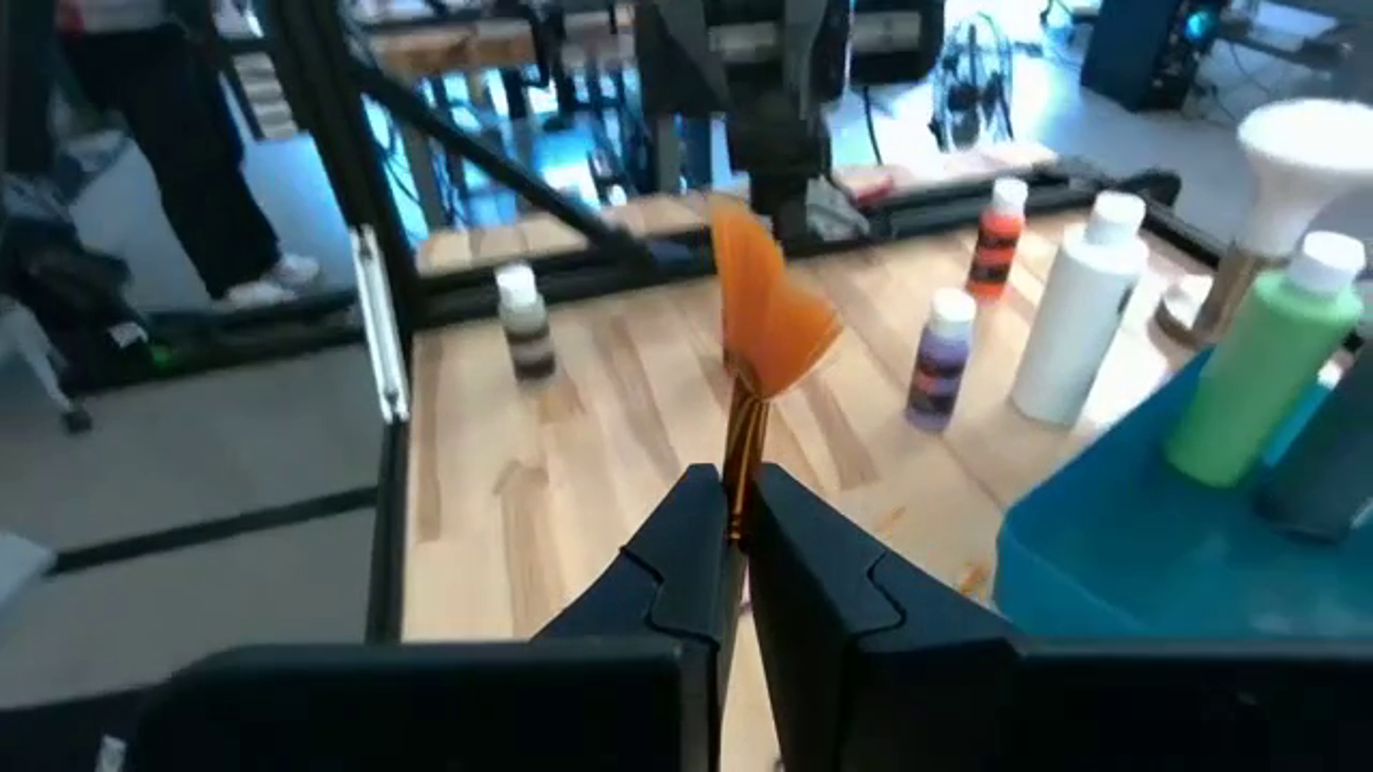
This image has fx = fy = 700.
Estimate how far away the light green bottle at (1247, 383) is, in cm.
39.6
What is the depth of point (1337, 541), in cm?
41.2
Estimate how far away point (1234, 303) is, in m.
0.544
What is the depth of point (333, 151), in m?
0.509
